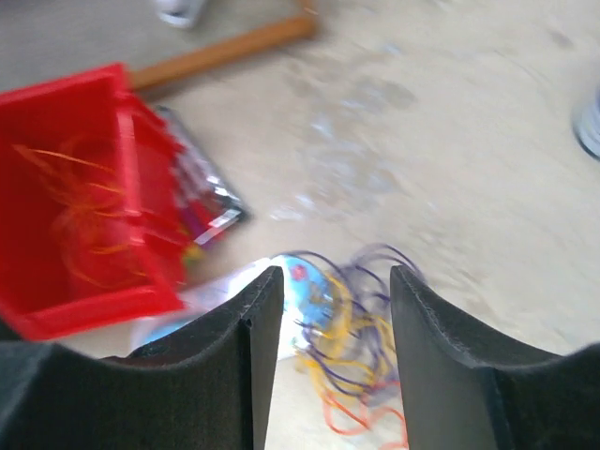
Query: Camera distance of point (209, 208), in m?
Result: 0.358 meters
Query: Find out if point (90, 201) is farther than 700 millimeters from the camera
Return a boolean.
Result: false
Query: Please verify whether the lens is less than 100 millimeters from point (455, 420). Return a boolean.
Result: true
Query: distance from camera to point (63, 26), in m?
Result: 0.450 meters
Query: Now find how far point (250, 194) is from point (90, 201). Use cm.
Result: 13.9 centimeters
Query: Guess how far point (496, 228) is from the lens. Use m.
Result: 0.324 meters
